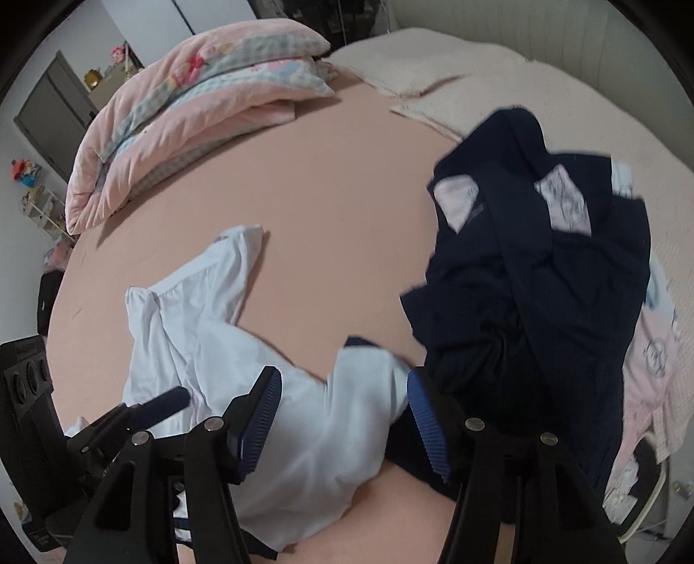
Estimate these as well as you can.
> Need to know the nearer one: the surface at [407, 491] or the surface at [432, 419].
surface at [432, 419]
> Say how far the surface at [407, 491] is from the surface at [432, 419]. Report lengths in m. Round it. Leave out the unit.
0.16
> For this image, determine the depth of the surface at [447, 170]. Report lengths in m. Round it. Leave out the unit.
0.29
